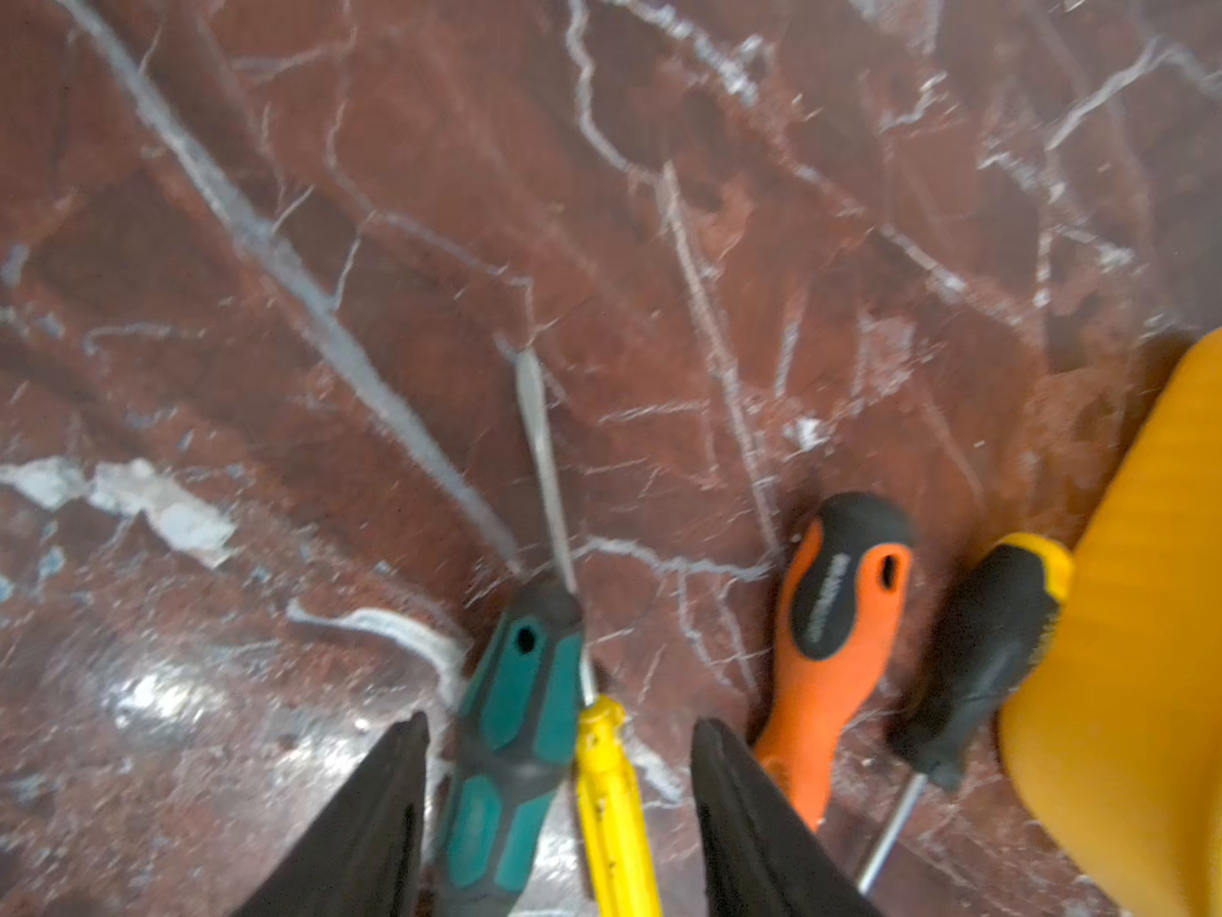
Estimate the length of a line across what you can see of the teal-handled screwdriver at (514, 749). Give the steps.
Real span ≈ 2.7 cm
Opposite edges: (457, 740), (572, 759)
Apparent span = √((572 − 457)² + (759 − 740)²) = 117 px
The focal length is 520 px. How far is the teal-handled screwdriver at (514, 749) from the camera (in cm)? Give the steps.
Distance = focal length × real span / apparent span = 520 × 2.7 / 117 = 12.0 cm
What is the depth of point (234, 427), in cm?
12.3
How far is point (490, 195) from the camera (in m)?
0.139
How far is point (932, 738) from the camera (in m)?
0.169
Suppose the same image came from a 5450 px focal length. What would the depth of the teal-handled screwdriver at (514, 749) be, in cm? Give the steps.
Distance = focal length × real span / apparent span = 5450 × 2.7 / 117 = 125.8 cm
